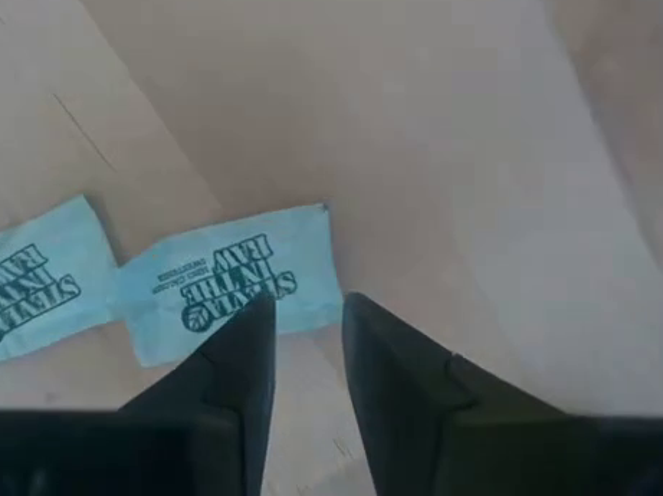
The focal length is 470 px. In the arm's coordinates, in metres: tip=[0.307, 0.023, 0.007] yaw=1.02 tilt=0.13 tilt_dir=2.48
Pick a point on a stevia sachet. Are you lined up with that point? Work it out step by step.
Stevia sachet: pixel (220, 282)
Going straight down, the gripper lands at: (303, 286)
Offset right in the picture ≈ -0.022 m
Offset up in the picture ≈ 0.002 m
Picture right, in the arm's axes = (cos(yaw), sin(yaw)) = (cos(1.02), sin(1.02)) = (0.523, 0.852)
Picture up, in the arm's axes = (-sin(yaw), cos(yaw)) = (-0.852, 0.523)
Move = offset right × picture right + offset up × picture up = -0.022 × (0.523, 0.852) + 0.002 × (-0.852, 0.523) = (-0.013, -0.018) m
New position = tip + move = (0.307, 0.023) + (-0.013, -0.018) = (0.294, 0.005) m
Distance to move = √((-0.013)² + (-0.018)²) = 0.022 m
Lined up (within 0.02 m)? 0.022 ≥ 0.02, so no
